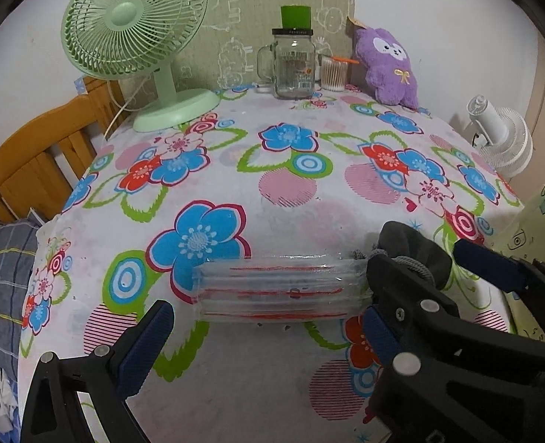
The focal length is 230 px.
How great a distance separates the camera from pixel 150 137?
31.0 cm

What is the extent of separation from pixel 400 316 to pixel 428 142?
34.3 cm

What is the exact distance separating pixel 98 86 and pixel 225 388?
0.576 m

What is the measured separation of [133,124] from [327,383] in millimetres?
503

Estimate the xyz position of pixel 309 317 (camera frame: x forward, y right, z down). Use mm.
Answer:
(121, 21, 55)

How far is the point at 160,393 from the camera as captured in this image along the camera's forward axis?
9.5 cm

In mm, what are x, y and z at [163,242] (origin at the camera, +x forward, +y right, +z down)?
(170, -89, 16)

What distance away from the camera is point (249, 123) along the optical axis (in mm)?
307

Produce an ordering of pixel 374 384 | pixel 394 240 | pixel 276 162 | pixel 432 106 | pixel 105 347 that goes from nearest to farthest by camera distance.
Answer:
pixel 105 347 < pixel 374 384 < pixel 394 240 < pixel 276 162 < pixel 432 106

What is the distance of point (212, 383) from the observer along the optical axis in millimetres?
103

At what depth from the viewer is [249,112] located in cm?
33.7

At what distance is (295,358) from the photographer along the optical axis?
11.3 cm

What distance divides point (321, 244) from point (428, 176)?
177mm

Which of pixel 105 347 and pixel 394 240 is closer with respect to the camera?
pixel 105 347

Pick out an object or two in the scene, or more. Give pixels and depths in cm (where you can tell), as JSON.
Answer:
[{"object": "clear plastic packet", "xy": [279, 293]}, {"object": "flowered tablecloth", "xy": [286, 156], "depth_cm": 24.4}]

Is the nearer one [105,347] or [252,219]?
[105,347]

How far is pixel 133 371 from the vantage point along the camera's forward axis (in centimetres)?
5.8

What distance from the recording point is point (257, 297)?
4.78 inches
